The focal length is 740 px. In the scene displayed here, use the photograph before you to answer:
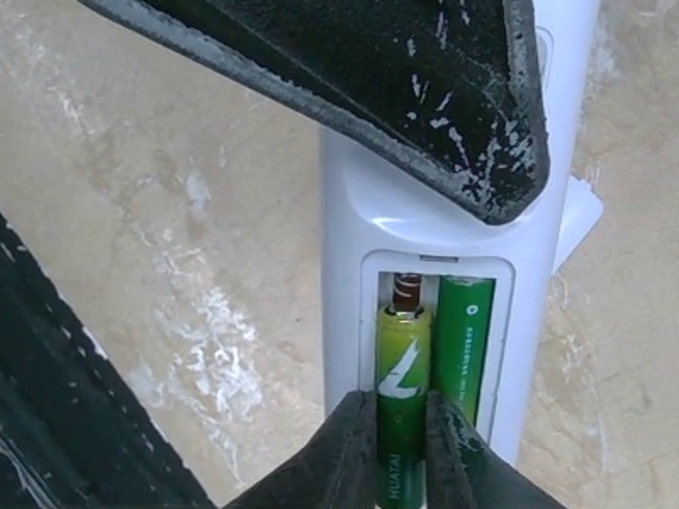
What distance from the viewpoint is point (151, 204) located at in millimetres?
310

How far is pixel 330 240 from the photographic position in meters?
0.132

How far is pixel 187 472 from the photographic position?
33.3cm

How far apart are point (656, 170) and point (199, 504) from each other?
248mm

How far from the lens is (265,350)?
12.56 inches

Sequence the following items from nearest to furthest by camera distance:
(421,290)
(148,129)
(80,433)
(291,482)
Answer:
(291,482) < (421,290) < (148,129) < (80,433)

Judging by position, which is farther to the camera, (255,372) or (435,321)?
(255,372)

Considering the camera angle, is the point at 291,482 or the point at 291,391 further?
the point at 291,391

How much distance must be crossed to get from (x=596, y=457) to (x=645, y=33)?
184 millimetres

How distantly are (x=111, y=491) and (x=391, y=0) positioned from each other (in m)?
0.296

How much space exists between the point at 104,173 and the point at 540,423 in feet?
0.699

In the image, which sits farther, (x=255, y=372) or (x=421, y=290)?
(x=255, y=372)

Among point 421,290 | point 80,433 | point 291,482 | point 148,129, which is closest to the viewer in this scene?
point 291,482

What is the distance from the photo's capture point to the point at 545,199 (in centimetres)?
12.3

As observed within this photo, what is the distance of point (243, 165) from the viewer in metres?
0.305

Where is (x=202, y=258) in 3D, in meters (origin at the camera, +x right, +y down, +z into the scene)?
(-0.056, 0.002, 0.313)

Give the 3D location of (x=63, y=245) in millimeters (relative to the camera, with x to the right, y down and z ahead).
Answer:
(-112, -4, 314)

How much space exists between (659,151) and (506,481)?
243mm

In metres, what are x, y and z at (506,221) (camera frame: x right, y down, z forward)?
(0.026, -0.005, 0.114)

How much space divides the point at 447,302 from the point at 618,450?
0.758 feet

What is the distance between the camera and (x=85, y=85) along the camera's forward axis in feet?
0.991

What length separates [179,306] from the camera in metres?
0.317

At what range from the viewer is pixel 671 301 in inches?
12.09
